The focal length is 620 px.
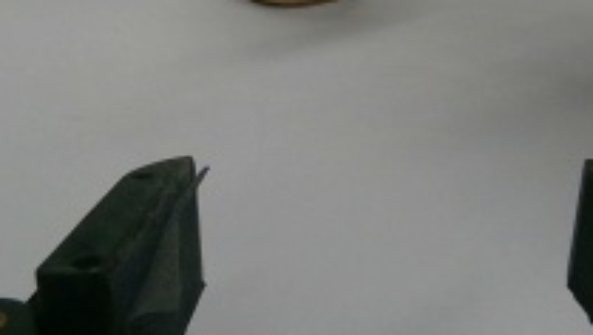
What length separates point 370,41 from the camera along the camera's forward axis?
1.008 feet

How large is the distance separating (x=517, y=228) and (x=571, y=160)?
5.7 cm

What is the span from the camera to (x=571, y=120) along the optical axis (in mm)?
280

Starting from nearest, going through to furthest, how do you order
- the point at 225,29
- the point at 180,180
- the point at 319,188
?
1. the point at 180,180
2. the point at 319,188
3. the point at 225,29

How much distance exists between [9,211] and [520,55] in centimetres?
25.2

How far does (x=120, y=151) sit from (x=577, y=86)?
22.2 cm

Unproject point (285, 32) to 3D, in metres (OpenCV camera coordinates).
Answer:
(-0.005, -0.066, 0.302)

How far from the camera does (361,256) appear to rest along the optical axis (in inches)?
7.97

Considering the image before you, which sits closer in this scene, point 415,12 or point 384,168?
point 384,168

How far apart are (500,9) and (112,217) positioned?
1.067 feet

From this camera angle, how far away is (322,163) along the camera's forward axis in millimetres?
235

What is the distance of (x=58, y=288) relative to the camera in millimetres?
70

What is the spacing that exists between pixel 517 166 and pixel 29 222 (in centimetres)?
18.3

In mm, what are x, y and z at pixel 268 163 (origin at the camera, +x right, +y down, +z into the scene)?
(-10, -2, 231)

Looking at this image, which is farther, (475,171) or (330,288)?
(475,171)

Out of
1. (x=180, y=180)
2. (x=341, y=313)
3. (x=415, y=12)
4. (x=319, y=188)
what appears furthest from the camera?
(x=415, y=12)

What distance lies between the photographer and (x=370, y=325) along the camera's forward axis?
18.3 cm

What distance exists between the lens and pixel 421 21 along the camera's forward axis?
330mm

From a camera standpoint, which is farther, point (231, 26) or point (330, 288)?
point (231, 26)

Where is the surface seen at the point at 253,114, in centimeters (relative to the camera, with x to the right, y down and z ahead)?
(-1.7, -2.1, 25.1)

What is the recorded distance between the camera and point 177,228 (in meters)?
0.089

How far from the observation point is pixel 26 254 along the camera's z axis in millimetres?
186

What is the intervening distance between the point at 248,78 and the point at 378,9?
0.104 meters
